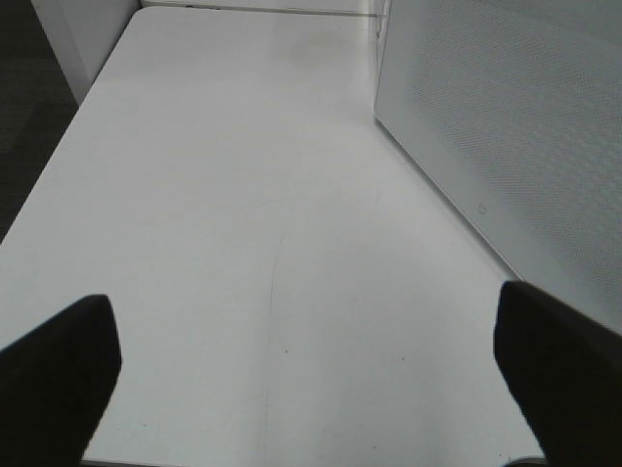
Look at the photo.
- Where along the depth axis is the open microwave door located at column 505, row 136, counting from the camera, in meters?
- ~0.373m.
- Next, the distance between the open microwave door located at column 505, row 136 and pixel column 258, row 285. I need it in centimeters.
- ~23.5cm.
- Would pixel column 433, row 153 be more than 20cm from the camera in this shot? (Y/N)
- Y.
